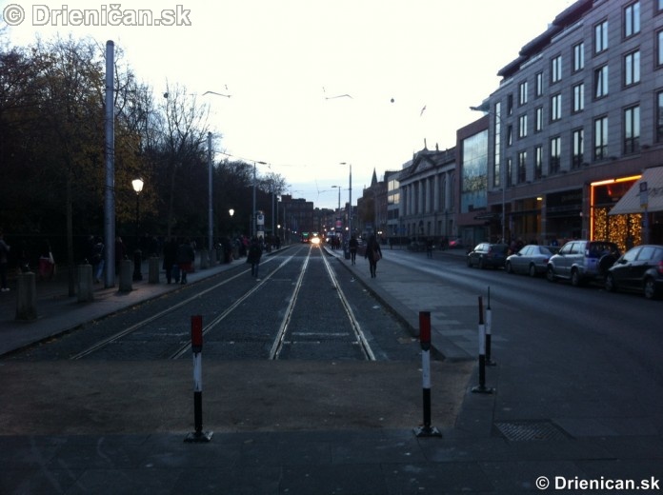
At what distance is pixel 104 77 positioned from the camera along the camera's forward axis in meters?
26.0

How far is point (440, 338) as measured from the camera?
11.0 meters

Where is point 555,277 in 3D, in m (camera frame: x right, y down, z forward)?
(8.74, 1.17, 26.03)

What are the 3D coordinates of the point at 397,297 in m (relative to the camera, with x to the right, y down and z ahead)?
(1.83, 1.38, 18.48)

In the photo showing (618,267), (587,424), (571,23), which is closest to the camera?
(587,424)

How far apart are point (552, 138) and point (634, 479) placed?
44694 mm

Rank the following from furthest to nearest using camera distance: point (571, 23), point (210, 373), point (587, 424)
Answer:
point (571, 23) → point (210, 373) → point (587, 424)

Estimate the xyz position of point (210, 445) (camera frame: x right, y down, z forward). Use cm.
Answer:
(-101, 166, 562)

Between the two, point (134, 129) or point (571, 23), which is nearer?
point (134, 129)

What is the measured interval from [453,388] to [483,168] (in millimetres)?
64157

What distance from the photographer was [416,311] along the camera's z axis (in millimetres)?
14992

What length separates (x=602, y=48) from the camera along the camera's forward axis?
1529 inches

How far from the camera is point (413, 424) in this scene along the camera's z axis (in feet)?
20.4

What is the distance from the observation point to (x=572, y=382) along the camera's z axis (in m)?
7.92

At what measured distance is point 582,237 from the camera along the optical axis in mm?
42062

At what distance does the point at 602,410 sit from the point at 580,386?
108cm

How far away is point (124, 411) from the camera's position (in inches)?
269

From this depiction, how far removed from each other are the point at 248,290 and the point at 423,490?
712 inches

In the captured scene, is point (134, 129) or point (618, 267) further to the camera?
point (134, 129)

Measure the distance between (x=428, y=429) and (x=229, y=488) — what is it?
1926 mm

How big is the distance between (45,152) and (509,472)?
1956 centimetres

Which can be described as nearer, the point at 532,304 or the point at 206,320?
the point at 206,320

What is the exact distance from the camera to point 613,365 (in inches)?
356
